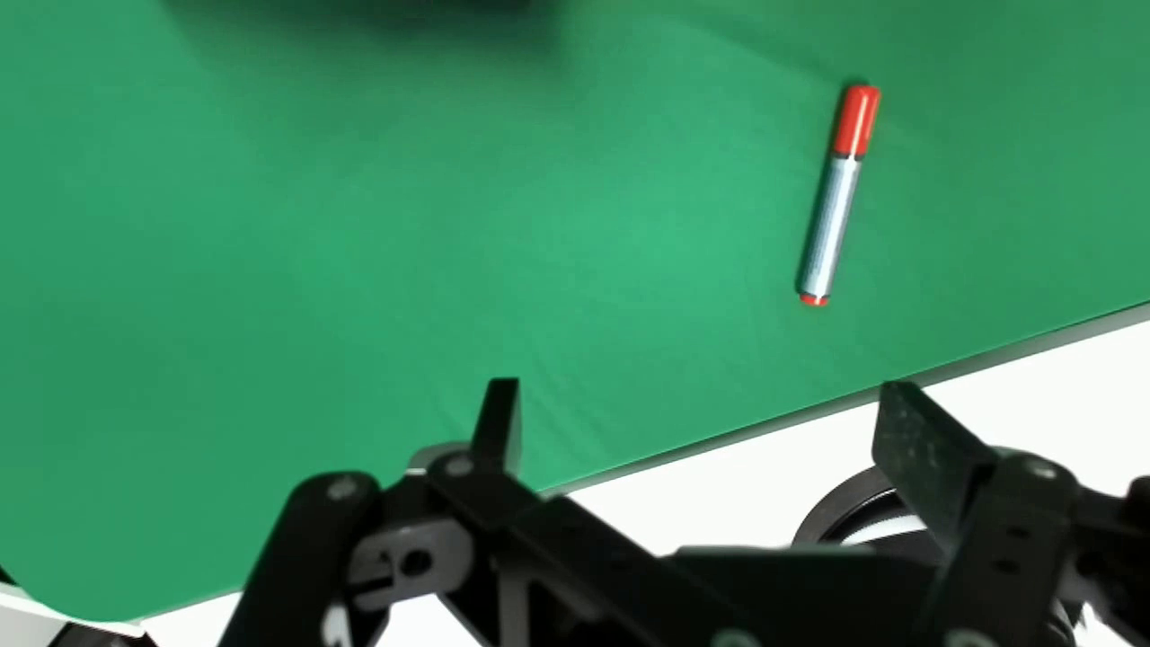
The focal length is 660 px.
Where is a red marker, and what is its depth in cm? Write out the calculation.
Position in the image: (835, 207)
Opposite edges: (810, 305), (863, 84)
Size in the image = sqrt((863 - 810)^2 + (305 - 84)^2) = 227 px
Physical size ≈ 13.2 cm
Depth = focal length * physical size / size in the image = 660 * 13.2 / 227 = 38.4 cm
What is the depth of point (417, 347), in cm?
42.9
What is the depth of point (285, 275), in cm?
40.3
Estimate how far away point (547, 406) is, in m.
0.45
